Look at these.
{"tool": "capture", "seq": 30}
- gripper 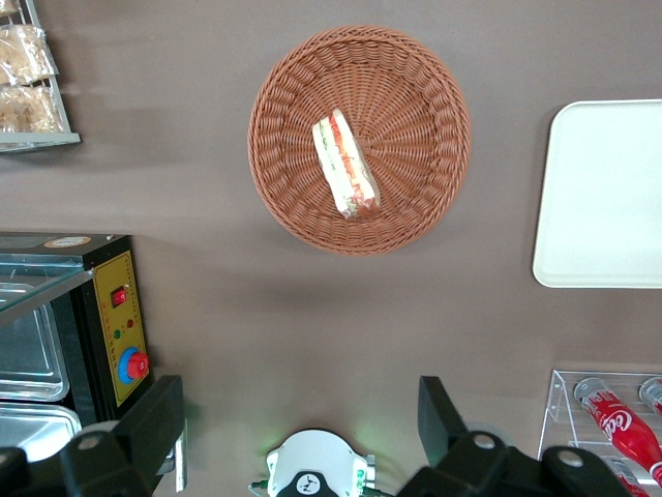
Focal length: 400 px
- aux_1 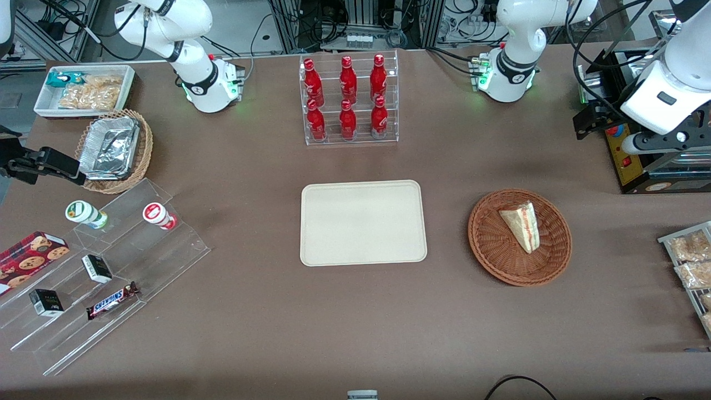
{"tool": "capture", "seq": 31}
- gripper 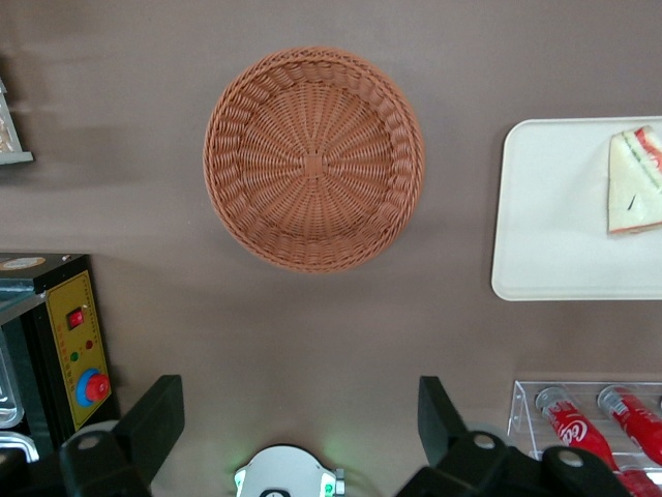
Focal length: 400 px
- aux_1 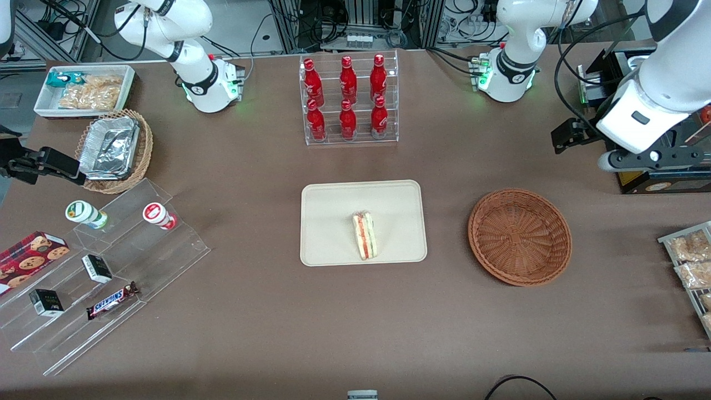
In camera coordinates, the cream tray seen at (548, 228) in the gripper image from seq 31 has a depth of 58.9 centimeters.
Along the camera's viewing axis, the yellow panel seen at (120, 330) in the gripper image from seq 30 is 61.4 centimeters out.
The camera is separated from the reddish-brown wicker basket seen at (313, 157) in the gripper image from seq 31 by 56.8 centimeters.
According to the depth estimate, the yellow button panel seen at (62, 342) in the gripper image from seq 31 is 57.1 centimeters from the camera.
